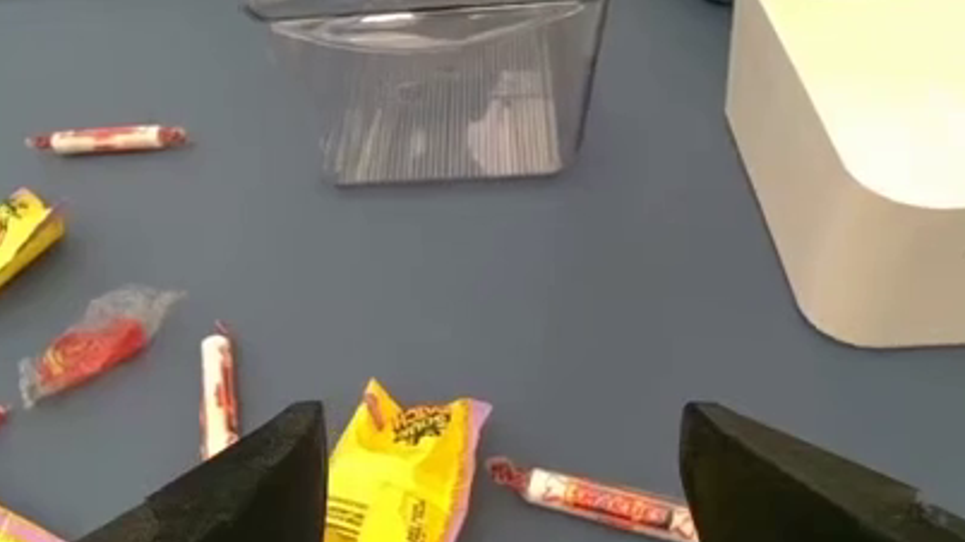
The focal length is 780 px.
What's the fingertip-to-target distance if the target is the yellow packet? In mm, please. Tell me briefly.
155 mm, roughly.
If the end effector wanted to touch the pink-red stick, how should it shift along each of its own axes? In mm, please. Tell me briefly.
Approximately 45 mm right, 96 mm down and 132 mm forward.
